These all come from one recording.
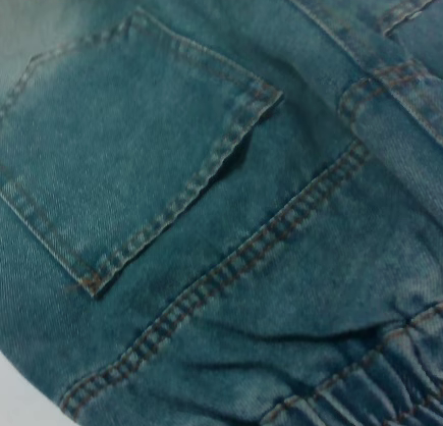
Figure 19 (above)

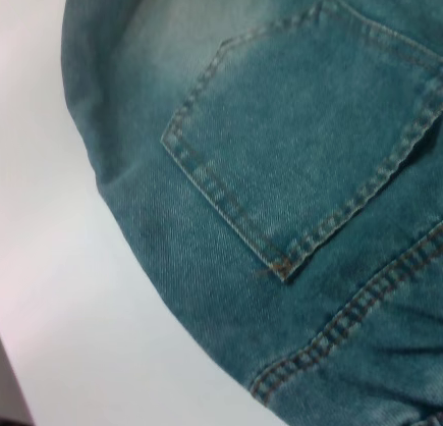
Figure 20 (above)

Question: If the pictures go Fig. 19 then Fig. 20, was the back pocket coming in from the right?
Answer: No

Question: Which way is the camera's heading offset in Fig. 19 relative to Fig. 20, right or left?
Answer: Right

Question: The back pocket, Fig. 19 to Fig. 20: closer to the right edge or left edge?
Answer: Right edge

